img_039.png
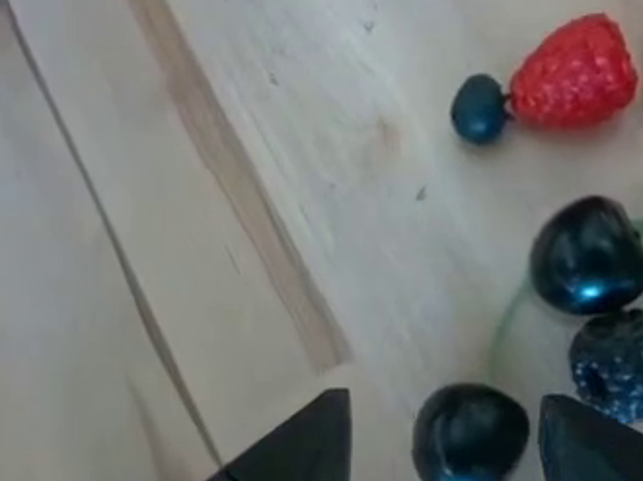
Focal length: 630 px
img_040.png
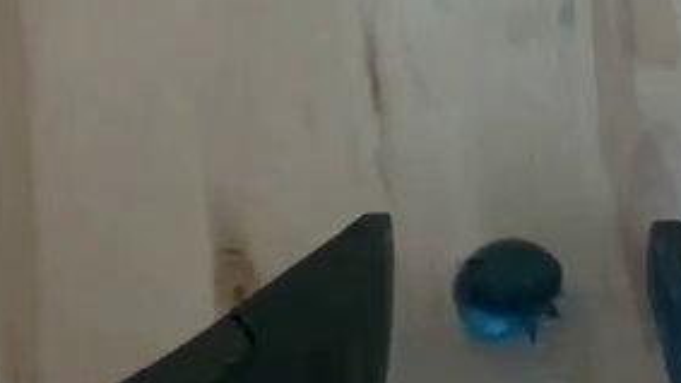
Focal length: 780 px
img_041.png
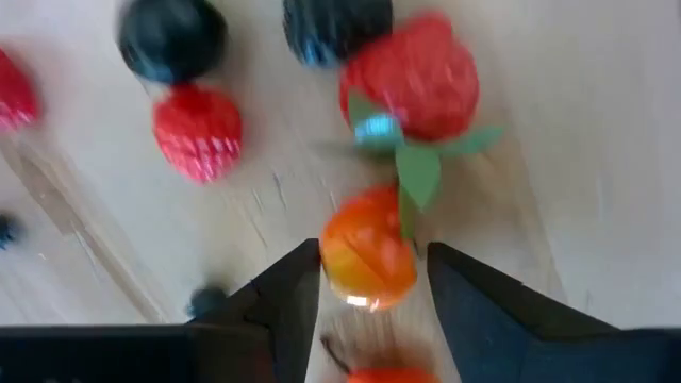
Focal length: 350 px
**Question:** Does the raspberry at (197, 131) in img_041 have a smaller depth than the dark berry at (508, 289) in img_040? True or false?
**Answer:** true

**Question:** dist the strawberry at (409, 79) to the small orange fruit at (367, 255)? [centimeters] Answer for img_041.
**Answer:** 4.5 cm

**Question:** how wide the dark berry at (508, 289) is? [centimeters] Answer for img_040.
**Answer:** 1.5 cm

